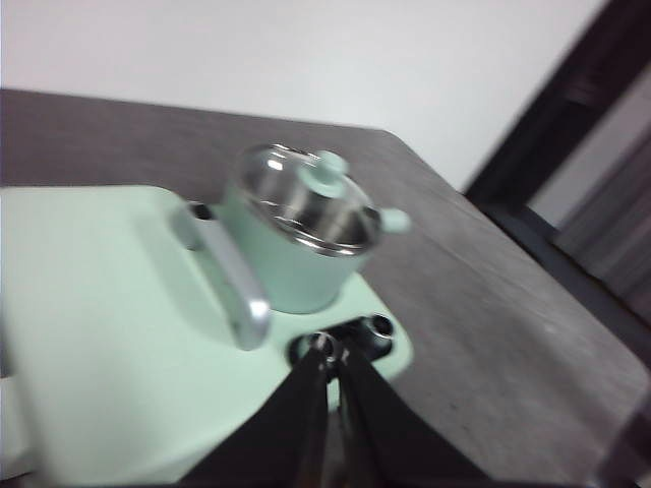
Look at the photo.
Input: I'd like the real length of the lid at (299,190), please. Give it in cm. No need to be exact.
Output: 16 centimetres
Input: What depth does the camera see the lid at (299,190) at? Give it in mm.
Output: 457 millimetres
